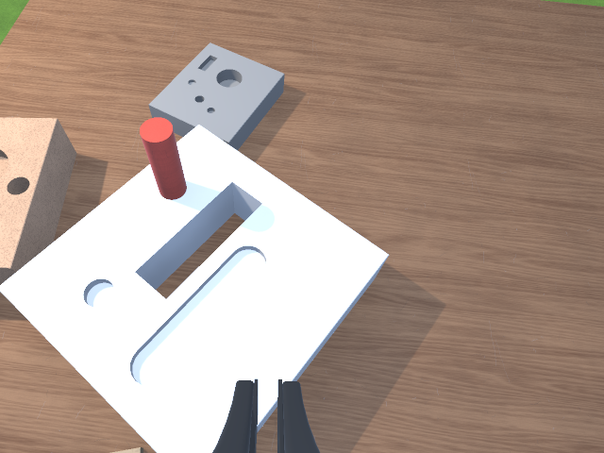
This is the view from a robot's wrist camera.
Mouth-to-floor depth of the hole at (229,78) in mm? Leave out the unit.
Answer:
14
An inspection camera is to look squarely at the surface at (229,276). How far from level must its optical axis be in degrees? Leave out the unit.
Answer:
90
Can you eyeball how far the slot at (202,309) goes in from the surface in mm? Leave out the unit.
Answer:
6
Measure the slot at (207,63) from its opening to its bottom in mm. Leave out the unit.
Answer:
6
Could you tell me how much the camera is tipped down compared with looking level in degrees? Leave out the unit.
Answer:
60
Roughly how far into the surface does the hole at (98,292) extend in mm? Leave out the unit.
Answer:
7
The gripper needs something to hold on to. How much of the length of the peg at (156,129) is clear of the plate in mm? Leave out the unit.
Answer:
68
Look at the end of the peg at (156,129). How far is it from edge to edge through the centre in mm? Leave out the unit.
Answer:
22
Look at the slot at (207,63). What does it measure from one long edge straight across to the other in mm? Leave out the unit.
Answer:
9
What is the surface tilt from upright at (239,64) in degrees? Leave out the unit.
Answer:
90
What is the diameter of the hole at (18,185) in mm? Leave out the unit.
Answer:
17
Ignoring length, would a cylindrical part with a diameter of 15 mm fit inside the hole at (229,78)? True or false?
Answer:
true
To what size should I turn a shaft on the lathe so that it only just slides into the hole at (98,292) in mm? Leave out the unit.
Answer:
21
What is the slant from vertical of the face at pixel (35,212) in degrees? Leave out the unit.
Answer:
0
